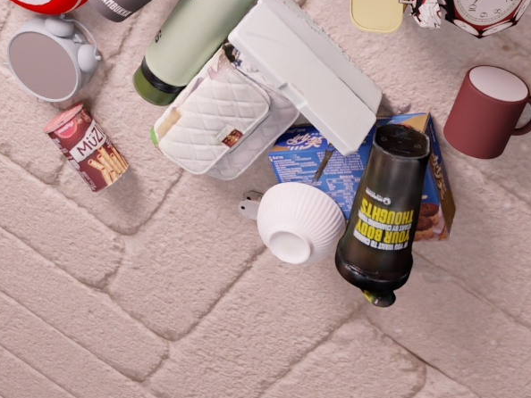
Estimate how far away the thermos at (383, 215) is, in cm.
97.9
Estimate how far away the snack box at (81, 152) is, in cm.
121.8
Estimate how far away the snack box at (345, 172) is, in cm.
106.4
